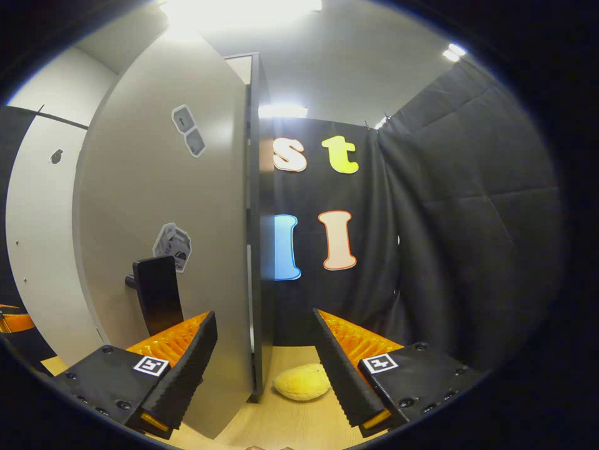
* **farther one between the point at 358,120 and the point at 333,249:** The point at 358,120.
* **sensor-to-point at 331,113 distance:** 112 cm.
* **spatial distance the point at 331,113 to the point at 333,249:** 100 cm.
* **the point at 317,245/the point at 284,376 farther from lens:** The point at 317,245.
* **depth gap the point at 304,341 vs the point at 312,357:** 17 cm.
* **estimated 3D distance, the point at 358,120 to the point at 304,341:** 148 cm.
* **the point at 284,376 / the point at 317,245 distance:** 61 cm.
